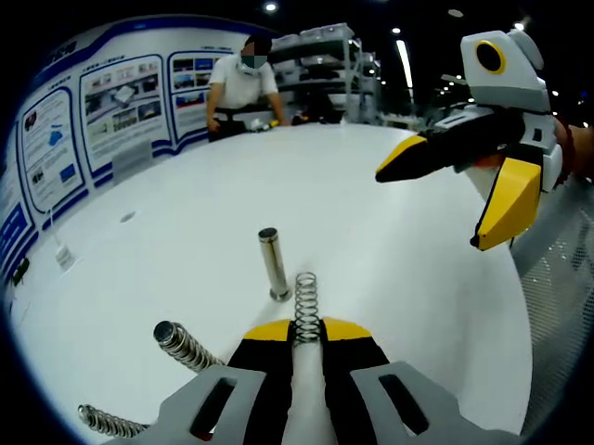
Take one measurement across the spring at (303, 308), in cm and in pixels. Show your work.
Actual span ≈ 1.6 cm
Edges: (294, 308), (318, 309)
Span in pixels = √((318 − 294)² + (309 − 308)²) = 24 px
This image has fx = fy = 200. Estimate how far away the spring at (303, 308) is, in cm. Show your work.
Depth = focal length × actual span / span in pixels = 200 × 1.6 / 24 = 13.3 cm
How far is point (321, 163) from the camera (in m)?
0.420
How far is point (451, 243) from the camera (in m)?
0.174
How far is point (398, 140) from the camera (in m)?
0.752
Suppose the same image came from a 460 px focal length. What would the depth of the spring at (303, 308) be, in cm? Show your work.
Depth = focal length × actual span / span in pixels = 460 × 1.6 / 24 = 30.7 cm
